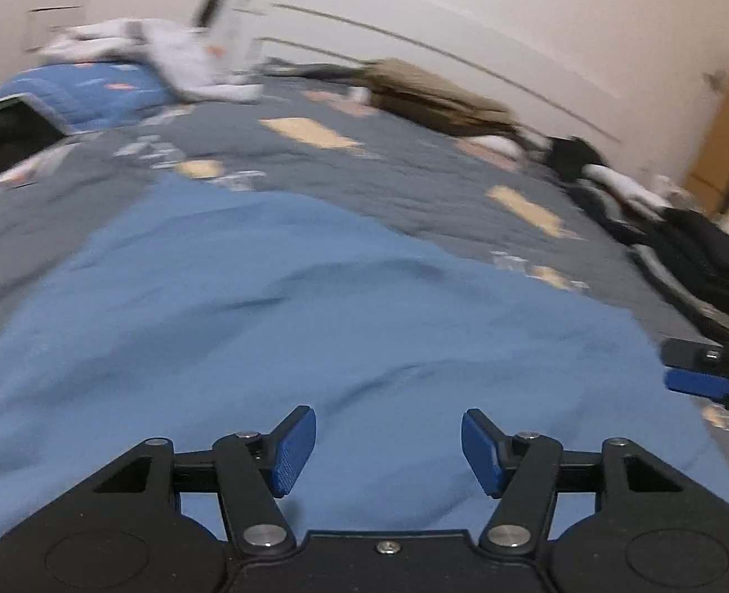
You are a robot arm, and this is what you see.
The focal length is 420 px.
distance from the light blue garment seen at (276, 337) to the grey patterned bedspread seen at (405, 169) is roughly 63.7 cm
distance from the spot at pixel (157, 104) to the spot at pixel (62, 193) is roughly 49.3 cm
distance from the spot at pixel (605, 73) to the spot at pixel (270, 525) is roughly 213.6 cm
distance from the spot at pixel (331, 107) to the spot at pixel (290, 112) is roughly 23.8 cm
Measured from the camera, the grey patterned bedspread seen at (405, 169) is 84.1 cm away.
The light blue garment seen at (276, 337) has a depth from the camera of 29.6 cm.
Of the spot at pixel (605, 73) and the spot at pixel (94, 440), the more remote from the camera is the spot at pixel (605, 73).
